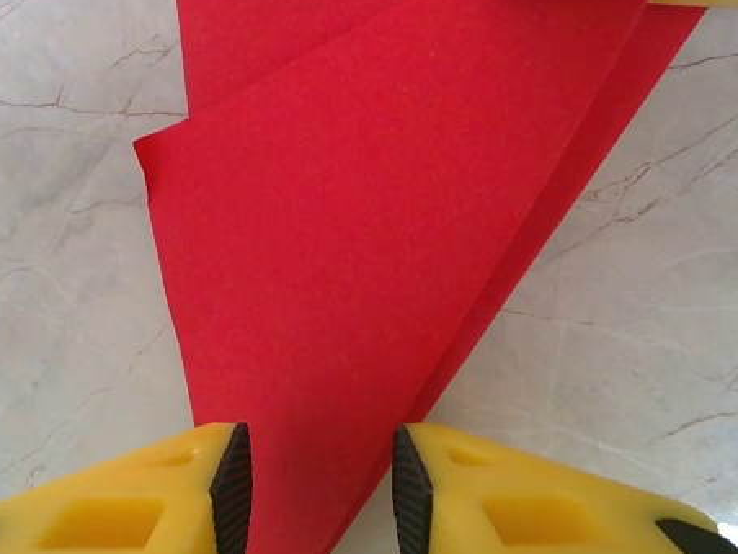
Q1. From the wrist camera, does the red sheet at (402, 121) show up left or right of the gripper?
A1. right

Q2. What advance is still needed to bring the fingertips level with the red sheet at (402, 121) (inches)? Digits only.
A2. 1.4

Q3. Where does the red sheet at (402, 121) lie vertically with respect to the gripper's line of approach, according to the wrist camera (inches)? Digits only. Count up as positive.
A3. +1.5

